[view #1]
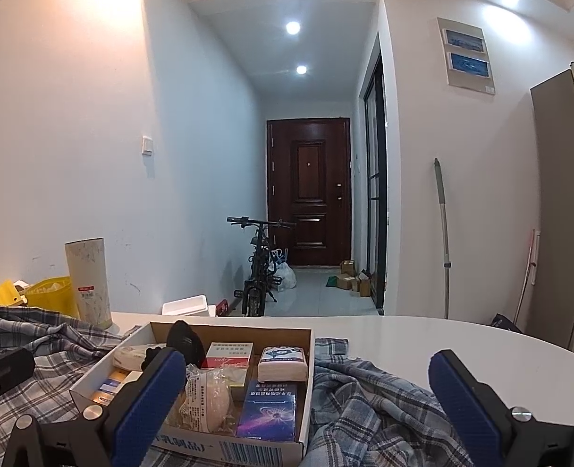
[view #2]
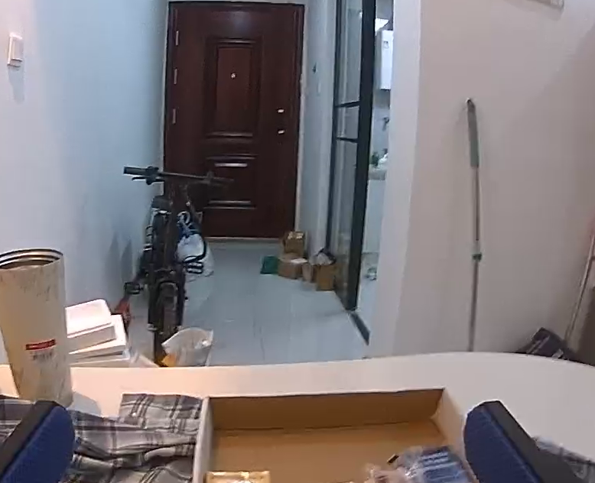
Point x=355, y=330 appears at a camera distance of 2.52 m.
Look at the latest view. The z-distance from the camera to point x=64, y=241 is 1.64 m.
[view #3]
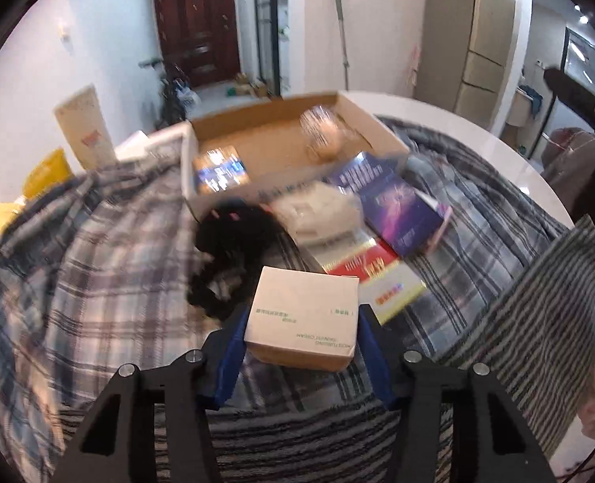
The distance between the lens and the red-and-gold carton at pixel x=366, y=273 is 0.16 m.
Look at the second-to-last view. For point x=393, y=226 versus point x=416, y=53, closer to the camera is point x=416, y=53.
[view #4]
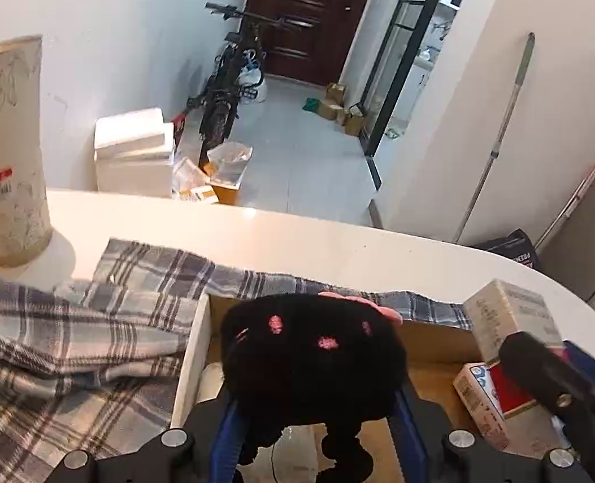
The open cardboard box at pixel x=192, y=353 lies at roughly 0.15 m from the camera.
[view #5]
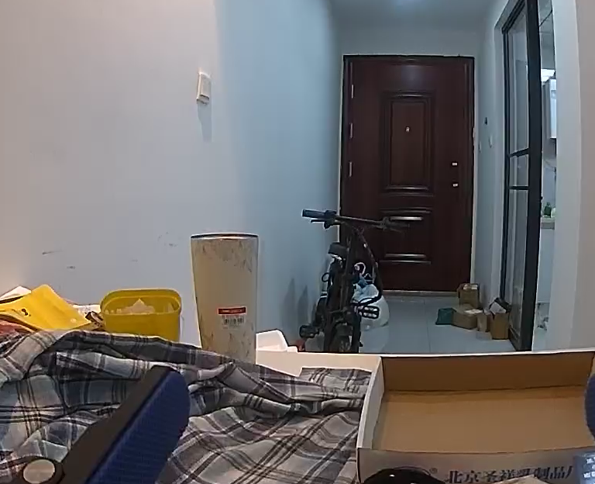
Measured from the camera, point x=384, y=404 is 0.45 m away.
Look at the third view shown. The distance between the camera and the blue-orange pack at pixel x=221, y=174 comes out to 0.24 m.
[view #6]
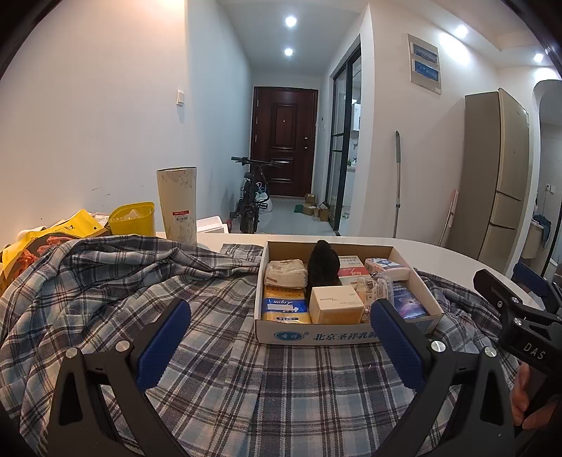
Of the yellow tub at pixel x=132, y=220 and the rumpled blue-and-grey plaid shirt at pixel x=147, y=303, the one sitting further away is the yellow tub.
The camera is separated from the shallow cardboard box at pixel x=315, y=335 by 0.21 m.
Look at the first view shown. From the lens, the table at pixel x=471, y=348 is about 0.34 m away.
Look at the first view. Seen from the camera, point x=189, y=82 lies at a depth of 1.66 m.
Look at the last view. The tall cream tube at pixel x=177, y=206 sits 0.37 m from the camera.
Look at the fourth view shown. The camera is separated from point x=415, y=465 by 0.06 m.
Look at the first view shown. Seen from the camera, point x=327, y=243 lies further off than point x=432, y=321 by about 3.68 m.
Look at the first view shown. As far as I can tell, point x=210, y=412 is 0.20 m from the camera.
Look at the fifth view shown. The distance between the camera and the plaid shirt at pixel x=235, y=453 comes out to 0.36 m.
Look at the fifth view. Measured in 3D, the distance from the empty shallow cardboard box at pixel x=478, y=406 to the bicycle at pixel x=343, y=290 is 2.19 m.
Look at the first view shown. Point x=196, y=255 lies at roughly 1.92 m from the camera.
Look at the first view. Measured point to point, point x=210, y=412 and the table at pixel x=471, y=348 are 0.37 m apart.
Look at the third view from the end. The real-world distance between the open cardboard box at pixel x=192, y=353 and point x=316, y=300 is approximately 0.08 m.
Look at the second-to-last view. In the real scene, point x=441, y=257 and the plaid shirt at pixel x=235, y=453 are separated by 4.03 m, point to point.
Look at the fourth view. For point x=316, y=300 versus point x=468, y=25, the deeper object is point x=468, y=25.
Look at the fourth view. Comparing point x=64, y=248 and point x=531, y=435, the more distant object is point x=64, y=248.
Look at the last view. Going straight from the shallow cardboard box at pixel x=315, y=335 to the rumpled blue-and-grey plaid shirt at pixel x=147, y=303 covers 0.21 m.
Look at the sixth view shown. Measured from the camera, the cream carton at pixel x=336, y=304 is 0.21 m away.
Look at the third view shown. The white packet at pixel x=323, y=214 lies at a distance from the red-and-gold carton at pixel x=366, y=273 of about 0.05 m.
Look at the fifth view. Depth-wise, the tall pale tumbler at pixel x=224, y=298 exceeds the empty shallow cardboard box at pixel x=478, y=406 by 0.12 m.
